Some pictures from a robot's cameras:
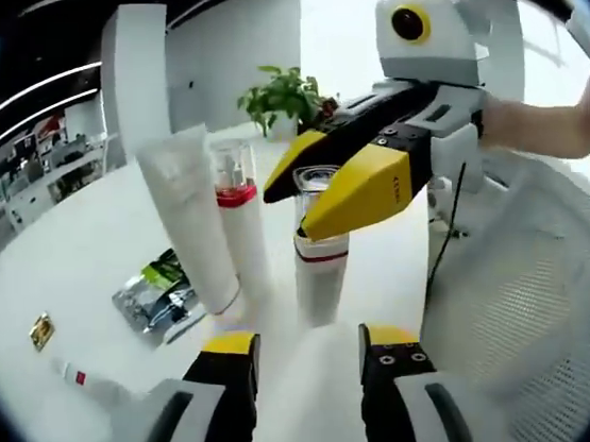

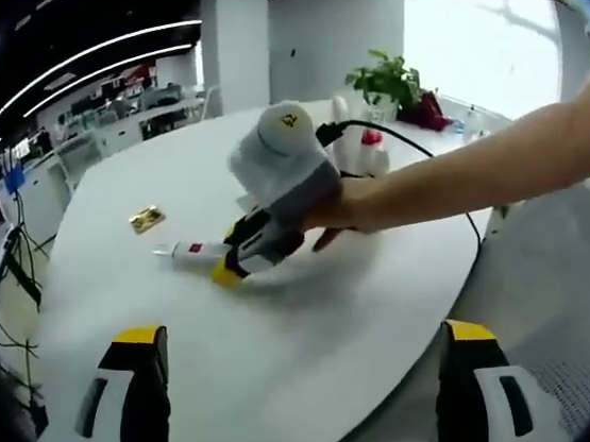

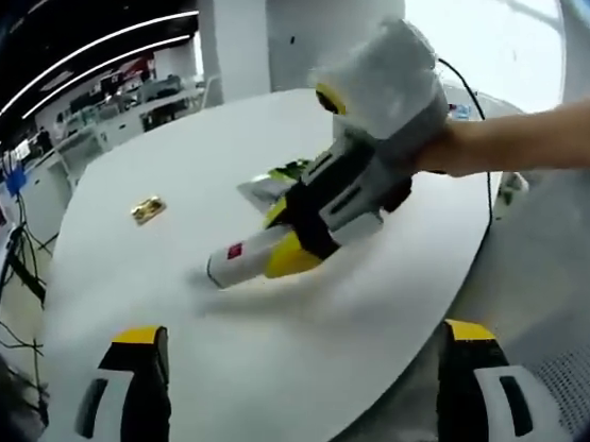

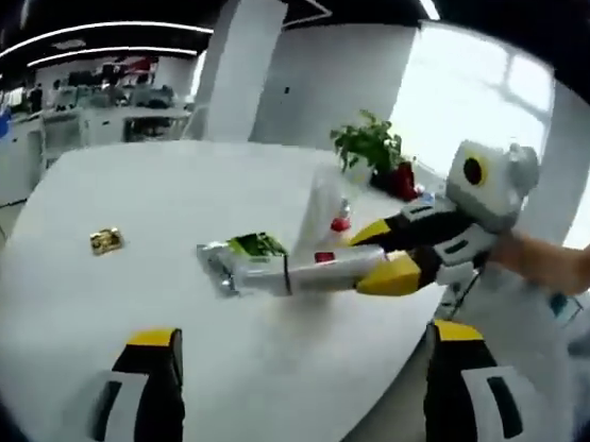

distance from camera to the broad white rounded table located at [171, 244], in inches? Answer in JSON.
{"estimate_in": 13.8}
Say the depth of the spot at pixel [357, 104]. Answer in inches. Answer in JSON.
{"estimate_in": 95.9}
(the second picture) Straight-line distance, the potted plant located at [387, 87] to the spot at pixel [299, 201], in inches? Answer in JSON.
{"estimate_in": 37.3}
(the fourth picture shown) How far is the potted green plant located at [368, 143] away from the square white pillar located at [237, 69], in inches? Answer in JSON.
{"estimate_in": 91.7}
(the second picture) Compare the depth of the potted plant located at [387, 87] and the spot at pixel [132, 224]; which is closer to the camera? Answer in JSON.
{"estimate": "spot at pixel [132, 224]"}
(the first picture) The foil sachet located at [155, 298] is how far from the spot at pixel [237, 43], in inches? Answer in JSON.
{"estimate_in": 118.3}
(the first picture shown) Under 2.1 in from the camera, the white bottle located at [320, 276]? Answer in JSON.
{"estimate": false}
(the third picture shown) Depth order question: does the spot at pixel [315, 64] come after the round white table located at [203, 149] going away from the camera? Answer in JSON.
{"estimate": true}
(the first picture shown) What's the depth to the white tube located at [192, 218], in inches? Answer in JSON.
{"estimate_in": 5.6}
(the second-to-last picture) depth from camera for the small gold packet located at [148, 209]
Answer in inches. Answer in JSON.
{"estimate_in": 13.7}
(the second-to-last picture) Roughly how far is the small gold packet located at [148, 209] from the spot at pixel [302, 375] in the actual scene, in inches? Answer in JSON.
{"estimate_in": 14.4}
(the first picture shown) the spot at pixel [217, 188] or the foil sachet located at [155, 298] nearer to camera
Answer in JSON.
{"estimate": "spot at pixel [217, 188]"}
